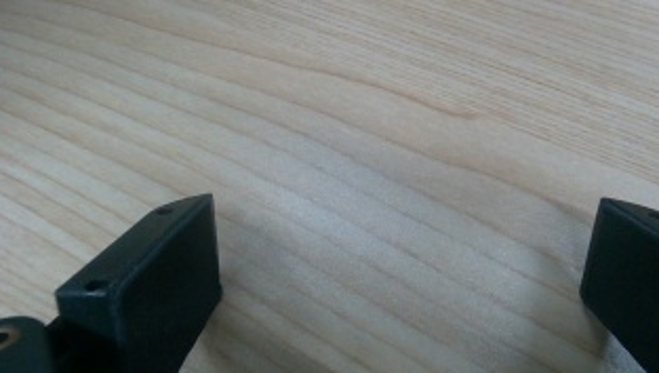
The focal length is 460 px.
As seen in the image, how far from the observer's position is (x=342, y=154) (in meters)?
0.119

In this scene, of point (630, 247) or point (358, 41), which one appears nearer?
point (630, 247)

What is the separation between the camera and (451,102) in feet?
0.411

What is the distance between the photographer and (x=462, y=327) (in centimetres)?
9.6

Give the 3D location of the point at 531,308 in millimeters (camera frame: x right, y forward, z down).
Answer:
(44, 97, 27)

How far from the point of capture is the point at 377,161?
4.61 inches

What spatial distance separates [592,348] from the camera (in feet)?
0.300

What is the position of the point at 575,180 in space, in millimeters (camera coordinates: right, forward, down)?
(62, 111, -2)

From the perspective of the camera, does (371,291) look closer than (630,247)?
No

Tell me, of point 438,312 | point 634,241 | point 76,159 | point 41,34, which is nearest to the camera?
point 634,241

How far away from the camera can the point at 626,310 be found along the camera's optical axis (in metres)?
0.075

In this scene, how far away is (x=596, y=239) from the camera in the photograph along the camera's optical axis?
0.082 metres

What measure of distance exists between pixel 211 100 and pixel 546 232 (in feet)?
0.309

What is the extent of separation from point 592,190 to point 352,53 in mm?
75

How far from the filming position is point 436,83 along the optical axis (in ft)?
0.422

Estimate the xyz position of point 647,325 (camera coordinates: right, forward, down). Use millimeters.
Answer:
(52, 71, 23)

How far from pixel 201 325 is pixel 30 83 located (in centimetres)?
9.8

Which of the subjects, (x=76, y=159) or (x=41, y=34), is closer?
(x=76, y=159)

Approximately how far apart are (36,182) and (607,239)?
0.430ft

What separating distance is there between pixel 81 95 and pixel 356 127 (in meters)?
0.079

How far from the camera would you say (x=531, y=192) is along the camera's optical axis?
0.110m

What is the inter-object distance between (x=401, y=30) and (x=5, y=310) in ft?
0.410

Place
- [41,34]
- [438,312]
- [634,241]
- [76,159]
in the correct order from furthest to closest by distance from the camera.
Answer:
[41,34], [76,159], [438,312], [634,241]
